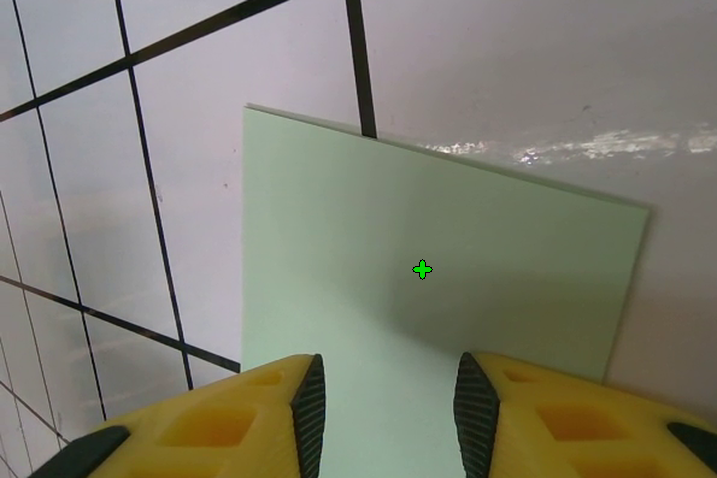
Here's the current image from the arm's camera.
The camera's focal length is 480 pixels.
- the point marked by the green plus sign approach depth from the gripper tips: 1.1 centimeters.
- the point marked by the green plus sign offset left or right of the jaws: 0.5 centimeters to the right.
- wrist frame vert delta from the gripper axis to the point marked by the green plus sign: 1.8 centimeters up.
